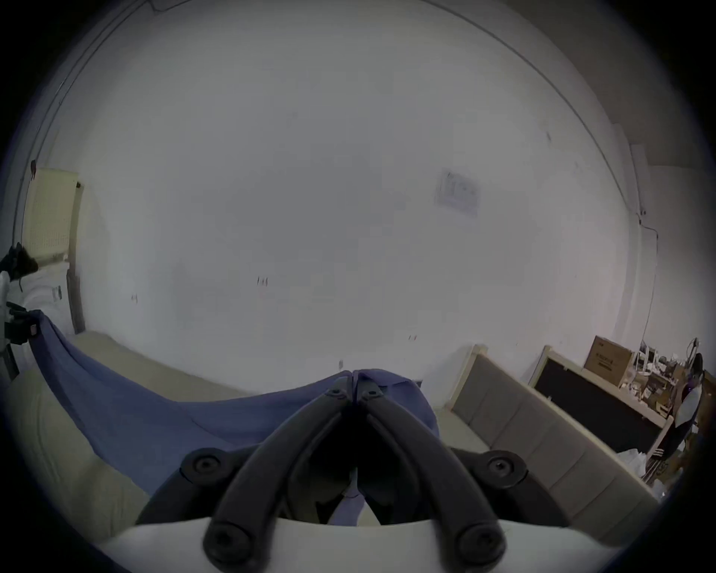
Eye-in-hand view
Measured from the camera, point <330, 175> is 26.1 in away.
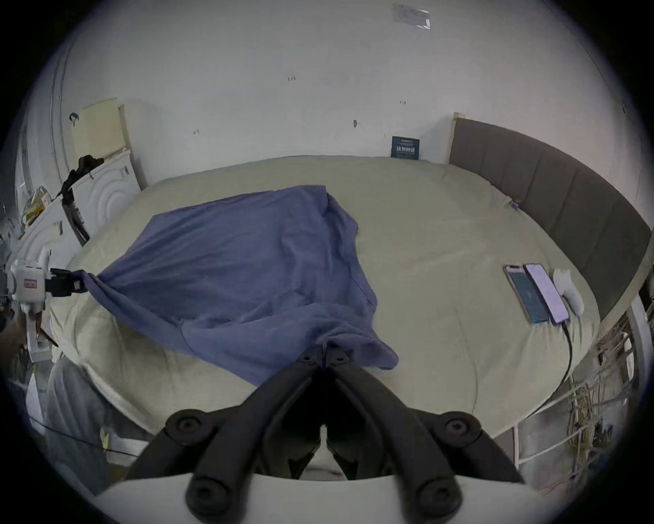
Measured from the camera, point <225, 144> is 36.5 in away.
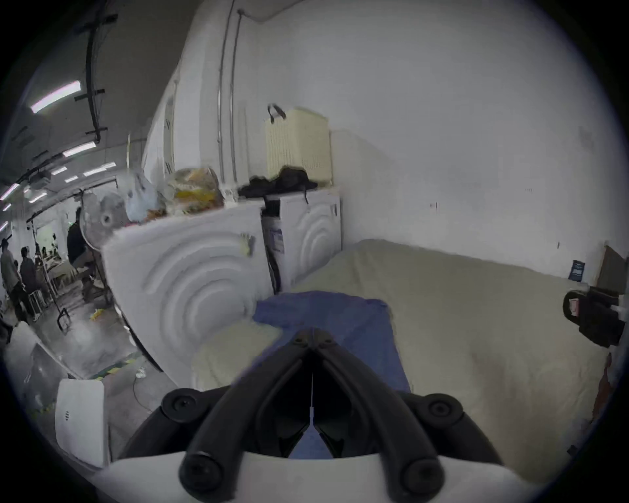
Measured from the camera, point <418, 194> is 38.4 in away.
